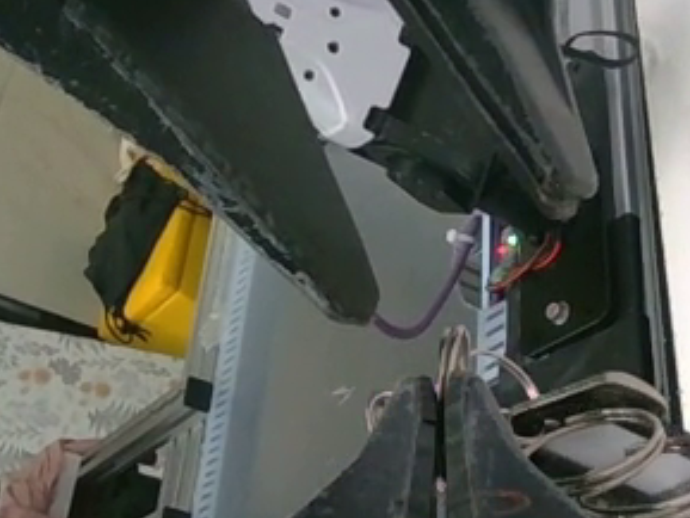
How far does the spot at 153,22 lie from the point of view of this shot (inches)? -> 6.5
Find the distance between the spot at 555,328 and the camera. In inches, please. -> 22.2
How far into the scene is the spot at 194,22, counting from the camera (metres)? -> 0.176
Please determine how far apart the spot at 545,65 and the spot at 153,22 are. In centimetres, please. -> 6.1
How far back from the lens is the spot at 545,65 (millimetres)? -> 158
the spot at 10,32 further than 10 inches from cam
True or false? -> false
